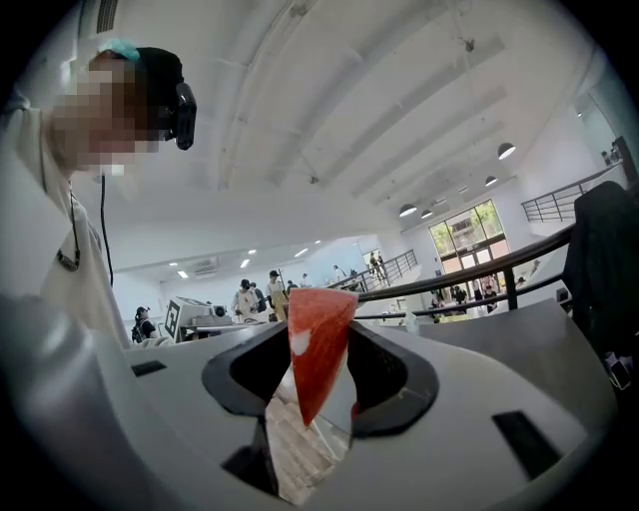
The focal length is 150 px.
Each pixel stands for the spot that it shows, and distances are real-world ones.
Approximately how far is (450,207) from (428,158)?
2769mm

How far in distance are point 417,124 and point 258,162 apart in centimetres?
359.3

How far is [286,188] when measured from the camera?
350.1 cm

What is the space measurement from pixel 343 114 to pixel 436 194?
5234 millimetres

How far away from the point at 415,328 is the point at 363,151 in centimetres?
357.8

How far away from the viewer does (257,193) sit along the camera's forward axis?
9.839 feet

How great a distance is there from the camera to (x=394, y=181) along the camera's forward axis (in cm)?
443.1

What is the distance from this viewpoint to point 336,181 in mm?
4077

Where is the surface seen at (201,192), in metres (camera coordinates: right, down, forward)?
(-2.202, -1.091, 2.276)

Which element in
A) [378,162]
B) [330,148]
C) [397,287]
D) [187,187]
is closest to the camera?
[397,287]

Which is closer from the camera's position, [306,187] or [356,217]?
[306,187]

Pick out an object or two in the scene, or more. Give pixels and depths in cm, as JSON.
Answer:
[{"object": "wedge", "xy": [315, 344], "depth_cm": 7.4}]

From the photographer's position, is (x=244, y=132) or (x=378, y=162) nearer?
(x=244, y=132)

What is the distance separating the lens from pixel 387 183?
4489 mm

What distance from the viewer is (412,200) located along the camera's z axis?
569.9 centimetres

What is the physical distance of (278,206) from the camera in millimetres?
3263

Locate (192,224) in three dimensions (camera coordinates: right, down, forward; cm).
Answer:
(-218.5, -45.8, 211.5)

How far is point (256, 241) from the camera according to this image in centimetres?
281.2
